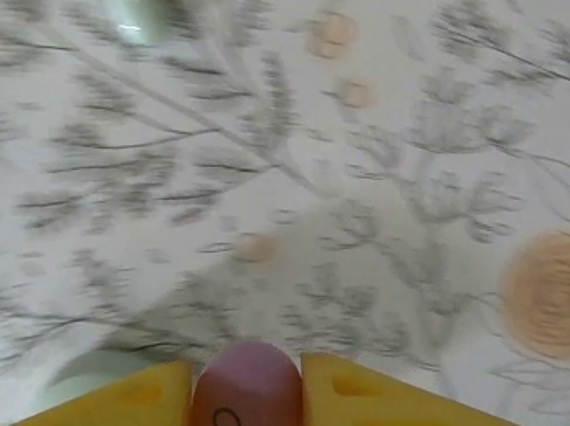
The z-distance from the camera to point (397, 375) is 207 millimetres.
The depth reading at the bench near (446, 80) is 192 millimetres.
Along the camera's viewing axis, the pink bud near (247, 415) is 86 millimetres out.
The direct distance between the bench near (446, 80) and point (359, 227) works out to 51 millimetres.
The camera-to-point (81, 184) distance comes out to 188 millimetres.
